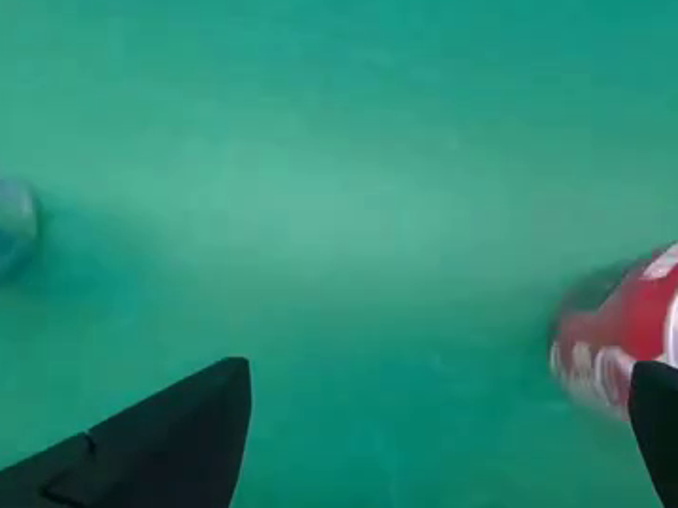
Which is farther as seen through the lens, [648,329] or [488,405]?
[488,405]

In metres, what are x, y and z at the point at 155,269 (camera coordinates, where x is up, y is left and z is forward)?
(-0.007, 0.083, 0.287)

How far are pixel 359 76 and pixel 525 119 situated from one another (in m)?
0.079

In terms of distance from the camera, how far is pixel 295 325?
10.71 inches

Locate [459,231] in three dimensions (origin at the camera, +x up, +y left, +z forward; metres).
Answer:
(0.010, -0.054, 0.266)

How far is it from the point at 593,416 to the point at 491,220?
0.311 ft

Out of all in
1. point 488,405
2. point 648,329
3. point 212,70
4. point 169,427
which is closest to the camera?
point 169,427

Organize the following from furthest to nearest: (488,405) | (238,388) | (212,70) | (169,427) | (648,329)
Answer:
1. (212,70)
2. (488,405)
3. (648,329)
4. (238,388)
5. (169,427)

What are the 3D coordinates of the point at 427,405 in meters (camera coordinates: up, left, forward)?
(-0.066, -0.039, 0.261)

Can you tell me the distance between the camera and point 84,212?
297 mm

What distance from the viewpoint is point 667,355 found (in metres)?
0.143

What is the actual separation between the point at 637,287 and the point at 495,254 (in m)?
0.100

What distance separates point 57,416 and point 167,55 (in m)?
0.177

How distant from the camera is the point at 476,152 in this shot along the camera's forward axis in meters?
0.272

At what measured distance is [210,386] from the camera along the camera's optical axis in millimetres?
91

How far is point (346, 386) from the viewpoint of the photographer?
26.7cm

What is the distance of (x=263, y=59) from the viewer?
0.294 meters

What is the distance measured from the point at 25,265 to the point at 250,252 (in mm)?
110

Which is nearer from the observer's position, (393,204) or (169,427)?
(169,427)

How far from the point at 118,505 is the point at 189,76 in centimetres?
26.3

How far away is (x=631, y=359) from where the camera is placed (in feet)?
0.517

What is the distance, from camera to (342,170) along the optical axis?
27.9 centimetres

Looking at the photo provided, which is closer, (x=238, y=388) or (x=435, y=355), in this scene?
(x=238, y=388)
